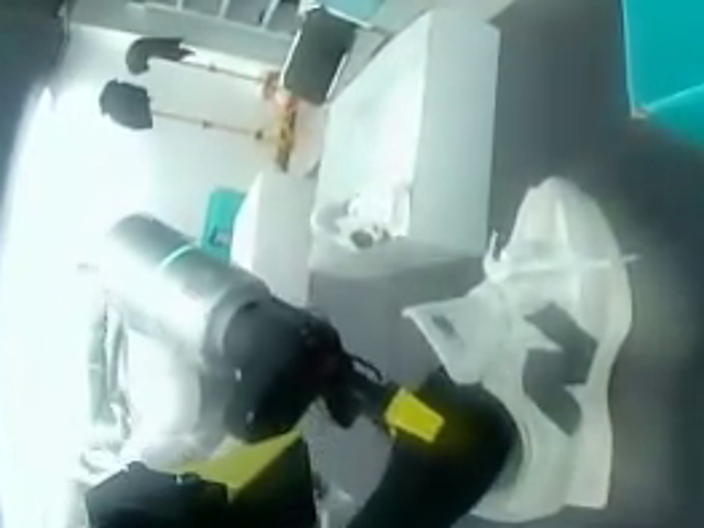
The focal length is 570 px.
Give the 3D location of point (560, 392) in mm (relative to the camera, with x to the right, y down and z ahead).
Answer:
(153, 99, 397)

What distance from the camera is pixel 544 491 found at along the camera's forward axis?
38.8cm

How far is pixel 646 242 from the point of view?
0.40 m

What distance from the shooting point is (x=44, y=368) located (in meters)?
4.00

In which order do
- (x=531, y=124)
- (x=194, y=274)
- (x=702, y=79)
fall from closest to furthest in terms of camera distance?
1. (x=702, y=79)
2. (x=194, y=274)
3. (x=531, y=124)

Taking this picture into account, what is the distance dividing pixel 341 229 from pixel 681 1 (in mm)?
579

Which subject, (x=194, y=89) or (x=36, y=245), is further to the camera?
(x=194, y=89)

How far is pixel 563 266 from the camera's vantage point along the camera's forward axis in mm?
411

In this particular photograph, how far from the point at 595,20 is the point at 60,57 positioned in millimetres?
5159

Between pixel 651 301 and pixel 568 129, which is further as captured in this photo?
pixel 568 129

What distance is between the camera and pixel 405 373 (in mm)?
773

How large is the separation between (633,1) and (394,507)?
0.35 m

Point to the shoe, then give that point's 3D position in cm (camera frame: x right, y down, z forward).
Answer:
(560, 341), at (15.5, 6.0, 40.2)

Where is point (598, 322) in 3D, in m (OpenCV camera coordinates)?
(0.186, 0.047, 0.401)

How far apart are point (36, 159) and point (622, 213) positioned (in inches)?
192.42

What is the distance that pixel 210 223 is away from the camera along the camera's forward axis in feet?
6.76

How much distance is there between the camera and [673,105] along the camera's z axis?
0.680 feet

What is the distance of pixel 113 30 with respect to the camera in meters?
4.50
